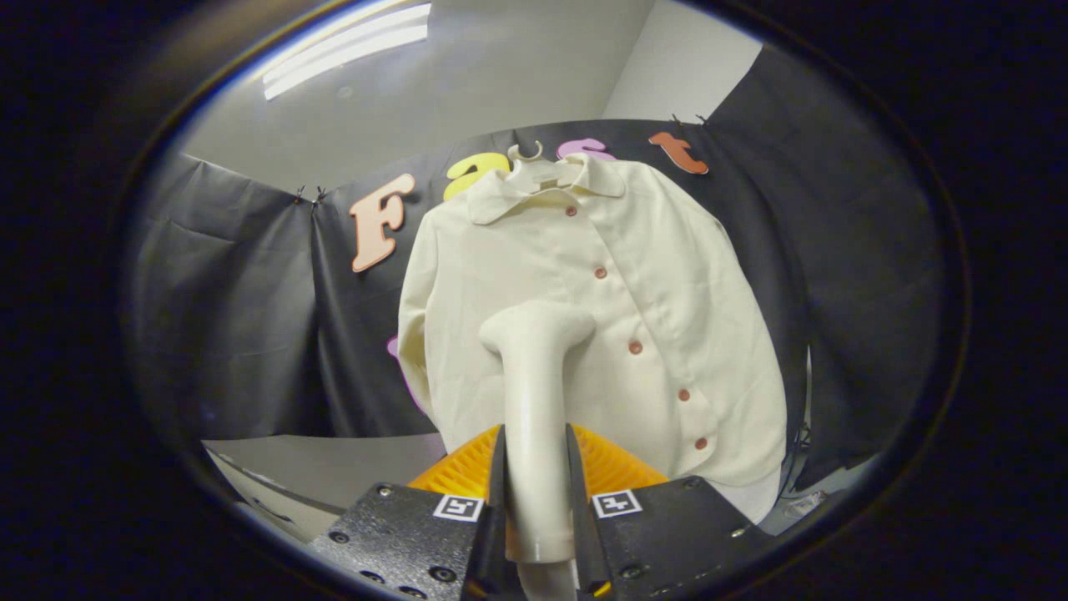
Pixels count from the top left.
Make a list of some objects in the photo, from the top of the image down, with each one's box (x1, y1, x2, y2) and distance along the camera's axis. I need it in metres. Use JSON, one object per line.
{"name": "white clothes hanger", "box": [506, 140, 582, 194], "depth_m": 0.370}
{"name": "cream button shirt", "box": [398, 153, 786, 486], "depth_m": 0.259}
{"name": "yellow letter", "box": [443, 153, 510, 201], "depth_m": 0.755}

